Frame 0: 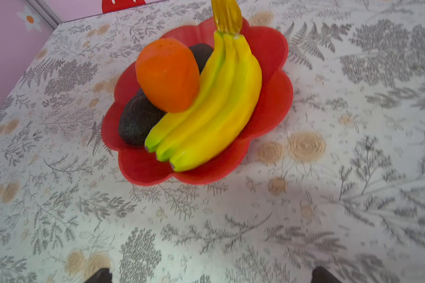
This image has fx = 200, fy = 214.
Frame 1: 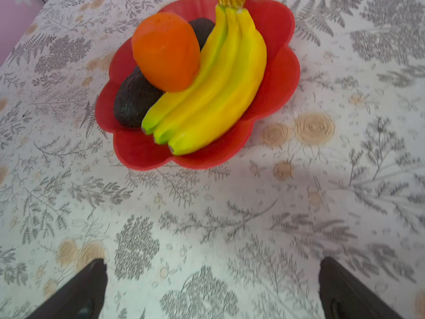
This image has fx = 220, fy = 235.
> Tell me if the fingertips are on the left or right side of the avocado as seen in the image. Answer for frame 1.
Right.
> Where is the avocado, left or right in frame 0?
Left.
